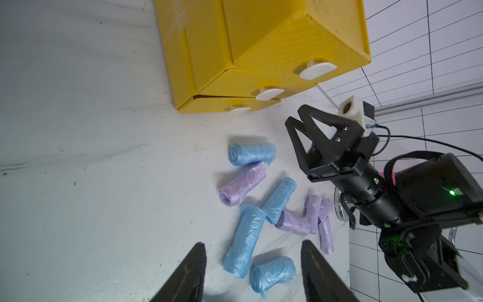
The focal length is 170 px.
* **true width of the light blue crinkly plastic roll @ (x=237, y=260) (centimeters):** 4.1
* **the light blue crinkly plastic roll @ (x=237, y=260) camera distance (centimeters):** 28.2
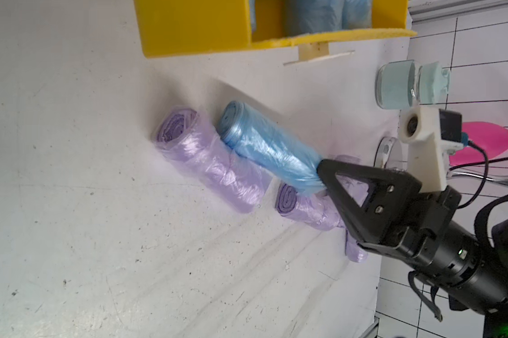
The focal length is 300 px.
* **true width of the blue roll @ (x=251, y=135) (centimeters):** 3.5
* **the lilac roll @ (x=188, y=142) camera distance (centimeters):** 20.1
